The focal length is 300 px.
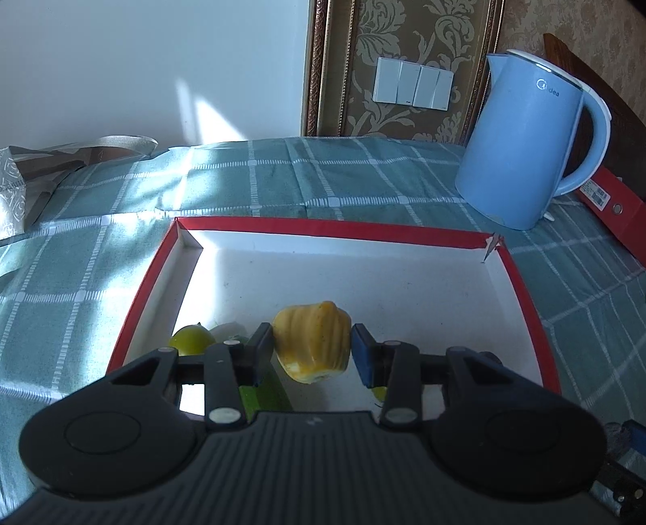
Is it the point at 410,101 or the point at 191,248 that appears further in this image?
the point at 410,101

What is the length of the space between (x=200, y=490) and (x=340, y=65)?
21.84 inches

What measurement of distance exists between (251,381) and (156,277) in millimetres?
163

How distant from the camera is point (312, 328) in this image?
138mm

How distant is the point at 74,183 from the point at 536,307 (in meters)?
0.638

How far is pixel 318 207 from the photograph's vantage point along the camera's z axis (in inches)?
13.12

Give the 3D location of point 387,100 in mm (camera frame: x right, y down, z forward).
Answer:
(142, -295, 505)

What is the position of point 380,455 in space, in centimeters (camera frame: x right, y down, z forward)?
(1.3, 3.9, 4.9)

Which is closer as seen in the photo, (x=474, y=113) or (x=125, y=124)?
(x=125, y=124)

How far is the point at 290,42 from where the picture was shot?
452 millimetres

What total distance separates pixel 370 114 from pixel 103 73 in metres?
0.545

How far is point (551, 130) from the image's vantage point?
26.2 centimetres

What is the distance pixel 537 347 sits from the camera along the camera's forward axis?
7.42 inches

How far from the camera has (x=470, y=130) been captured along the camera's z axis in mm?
582

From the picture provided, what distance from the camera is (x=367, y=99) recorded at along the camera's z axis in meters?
0.506

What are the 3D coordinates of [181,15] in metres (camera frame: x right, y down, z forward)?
(-0.237, -0.433, 0.371)

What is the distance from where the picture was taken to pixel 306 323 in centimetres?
14.0

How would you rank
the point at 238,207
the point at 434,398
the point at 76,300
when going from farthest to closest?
the point at 238,207
the point at 76,300
the point at 434,398

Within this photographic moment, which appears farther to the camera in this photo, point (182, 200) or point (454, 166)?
point (454, 166)

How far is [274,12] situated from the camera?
0.404m

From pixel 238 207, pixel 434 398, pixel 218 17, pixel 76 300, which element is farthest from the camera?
pixel 218 17

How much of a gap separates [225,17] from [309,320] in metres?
0.546

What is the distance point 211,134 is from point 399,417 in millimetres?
636
